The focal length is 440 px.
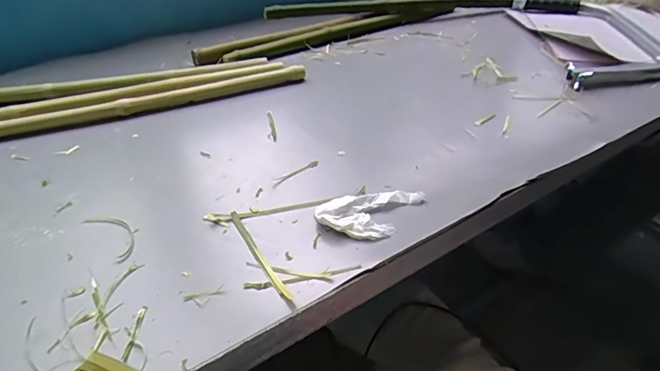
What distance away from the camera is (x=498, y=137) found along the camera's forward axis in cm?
46.1

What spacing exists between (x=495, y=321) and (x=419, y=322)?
0.587 metres

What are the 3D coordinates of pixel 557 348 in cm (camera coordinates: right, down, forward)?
(57.9, 41.6, 110.6)

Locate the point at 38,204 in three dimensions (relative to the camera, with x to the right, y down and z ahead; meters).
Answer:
(-0.267, 0.017, 0.399)

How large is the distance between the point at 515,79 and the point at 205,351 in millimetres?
509

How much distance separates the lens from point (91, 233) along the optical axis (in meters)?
0.361

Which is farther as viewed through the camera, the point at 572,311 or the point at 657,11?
the point at 572,311

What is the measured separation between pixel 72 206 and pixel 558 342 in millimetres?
1148

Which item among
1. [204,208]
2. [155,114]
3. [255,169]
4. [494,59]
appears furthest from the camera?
[494,59]

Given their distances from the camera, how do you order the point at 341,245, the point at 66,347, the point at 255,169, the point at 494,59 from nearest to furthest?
the point at 66,347
the point at 341,245
the point at 255,169
the point at 494,59

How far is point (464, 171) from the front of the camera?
41.5 centimetres

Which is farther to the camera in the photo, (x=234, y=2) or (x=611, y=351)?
(x=611, y=351)

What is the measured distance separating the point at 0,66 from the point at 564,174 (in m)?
0.769

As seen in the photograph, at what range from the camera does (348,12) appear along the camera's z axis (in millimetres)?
748

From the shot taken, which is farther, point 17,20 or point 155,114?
point 17,20

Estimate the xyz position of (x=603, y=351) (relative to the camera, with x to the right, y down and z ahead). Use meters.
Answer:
(0.673, 0.409, 1.070)

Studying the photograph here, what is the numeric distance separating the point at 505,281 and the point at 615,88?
75.7 cm

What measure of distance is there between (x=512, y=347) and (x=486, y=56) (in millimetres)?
834

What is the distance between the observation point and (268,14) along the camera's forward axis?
75.0 centimetres

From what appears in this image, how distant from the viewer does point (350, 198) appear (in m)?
0.373

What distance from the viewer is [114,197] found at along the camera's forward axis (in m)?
0.403

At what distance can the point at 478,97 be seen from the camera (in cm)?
54.9

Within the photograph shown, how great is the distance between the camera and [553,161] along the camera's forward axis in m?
0.404
